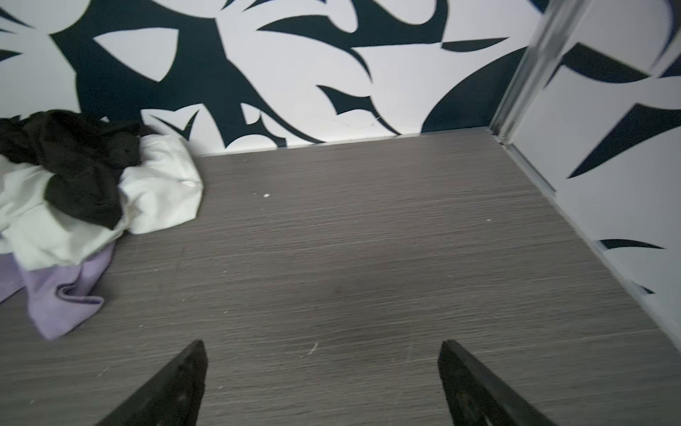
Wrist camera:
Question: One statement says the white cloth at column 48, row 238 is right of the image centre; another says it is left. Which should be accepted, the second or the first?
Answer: the second

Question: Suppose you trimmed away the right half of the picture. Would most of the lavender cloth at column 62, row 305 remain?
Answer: yes

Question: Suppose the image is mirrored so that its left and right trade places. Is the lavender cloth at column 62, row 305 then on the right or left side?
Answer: right

